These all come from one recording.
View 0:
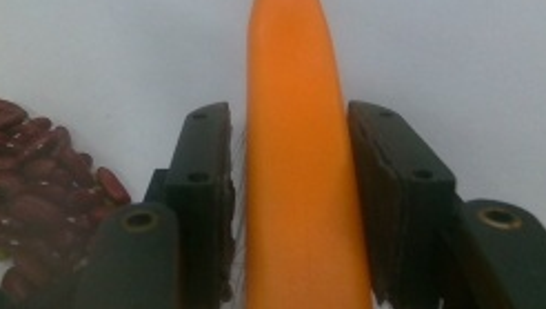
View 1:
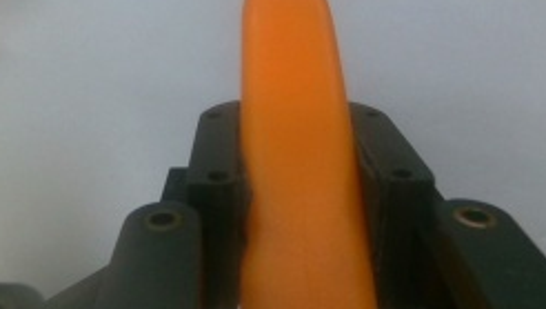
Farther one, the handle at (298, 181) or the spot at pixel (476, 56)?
the spot at pixel (476, 56)

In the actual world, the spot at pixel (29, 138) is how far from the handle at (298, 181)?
about 18.1 centimeters

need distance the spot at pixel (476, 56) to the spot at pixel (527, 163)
about 6.1 centimeters

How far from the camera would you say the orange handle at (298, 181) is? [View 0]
about 8.7 centimeters

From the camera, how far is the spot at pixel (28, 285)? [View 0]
about 14.4 centimeters

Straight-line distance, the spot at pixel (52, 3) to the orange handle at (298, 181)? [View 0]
about 17.8 centimeters

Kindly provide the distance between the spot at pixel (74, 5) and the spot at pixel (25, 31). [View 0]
about 2.5 centimeters

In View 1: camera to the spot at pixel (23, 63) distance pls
about 25.2 centimeters

